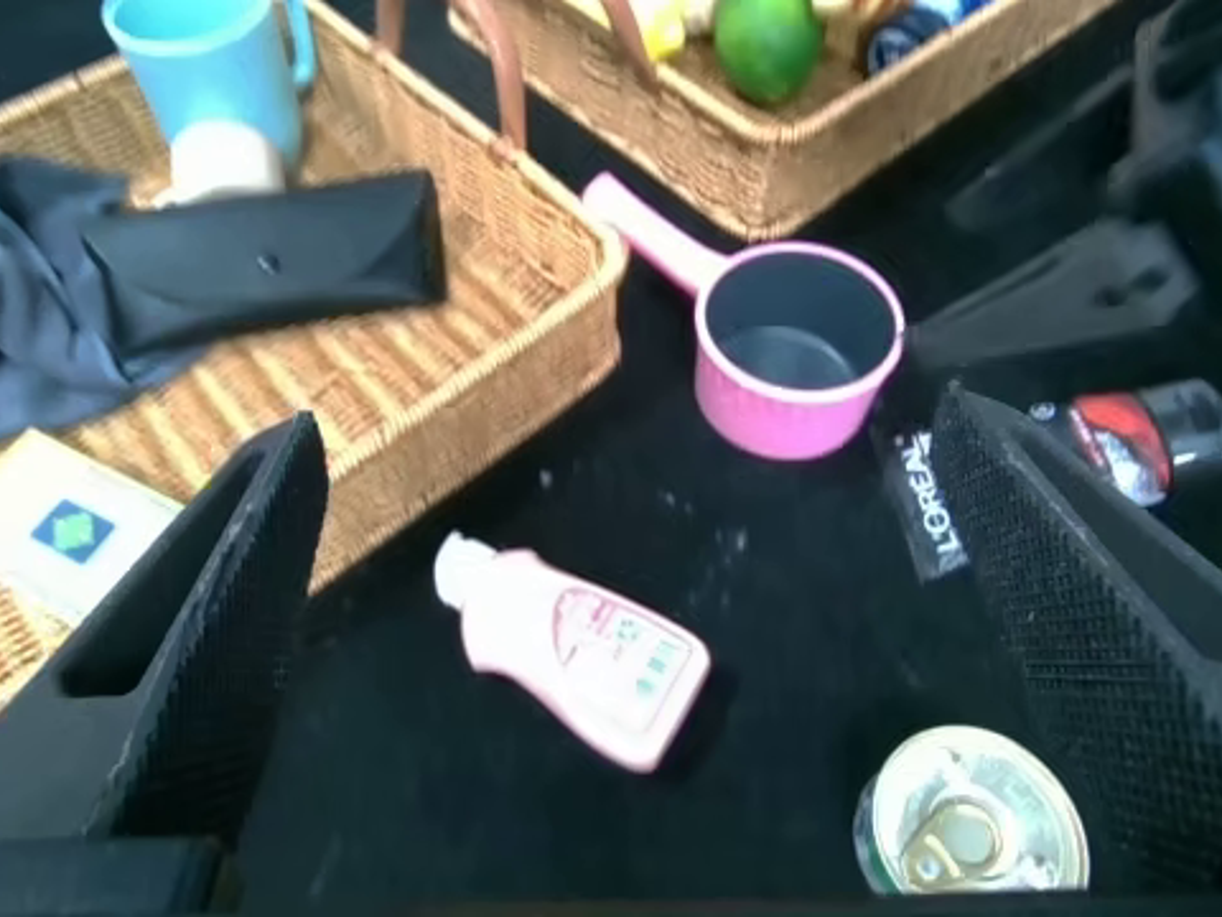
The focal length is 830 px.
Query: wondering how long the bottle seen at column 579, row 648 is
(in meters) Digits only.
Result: 0.114
